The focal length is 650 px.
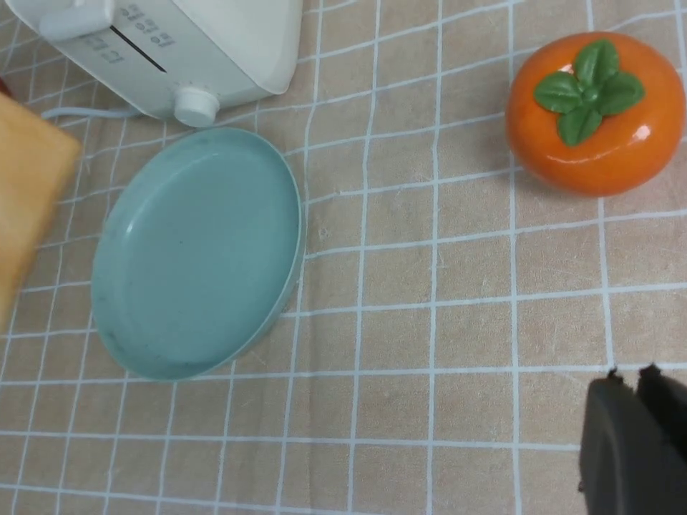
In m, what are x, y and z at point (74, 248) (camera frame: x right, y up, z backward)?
(-0.230, 0.007, -0.571)

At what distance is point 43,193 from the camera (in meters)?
0.39

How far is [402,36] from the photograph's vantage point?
462 mm

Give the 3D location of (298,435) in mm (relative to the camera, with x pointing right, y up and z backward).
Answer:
(-28, -111, -402)

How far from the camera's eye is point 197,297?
47.3 centimetres

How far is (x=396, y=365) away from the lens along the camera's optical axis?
38.4cm

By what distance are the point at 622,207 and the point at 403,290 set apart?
0.438ft

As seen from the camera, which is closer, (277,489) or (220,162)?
(277,489)

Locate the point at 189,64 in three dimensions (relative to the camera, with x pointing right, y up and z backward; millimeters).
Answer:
(-101, 127, -437)

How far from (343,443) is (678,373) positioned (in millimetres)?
188

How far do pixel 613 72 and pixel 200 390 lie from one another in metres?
0.33

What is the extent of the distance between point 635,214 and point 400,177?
5.81 inches

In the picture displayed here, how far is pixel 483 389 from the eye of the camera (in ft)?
1.16

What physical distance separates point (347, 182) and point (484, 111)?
10.2 cm

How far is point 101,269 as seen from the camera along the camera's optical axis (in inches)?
20.05

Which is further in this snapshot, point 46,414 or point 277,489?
point 46,414

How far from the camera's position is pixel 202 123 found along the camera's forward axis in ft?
1.57

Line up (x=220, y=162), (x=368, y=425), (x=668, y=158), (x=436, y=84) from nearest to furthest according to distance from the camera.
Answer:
1. (x=668, y=158)
2. (x=368, y=425)
3. (x=436, y=84)
4. (x=220, y=162)

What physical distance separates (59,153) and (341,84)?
197 mm

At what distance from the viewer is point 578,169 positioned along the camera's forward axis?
320 mm

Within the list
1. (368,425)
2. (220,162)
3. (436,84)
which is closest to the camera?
(368,425)

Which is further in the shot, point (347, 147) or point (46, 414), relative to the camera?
point (46, 414)

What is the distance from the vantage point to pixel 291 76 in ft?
1.58
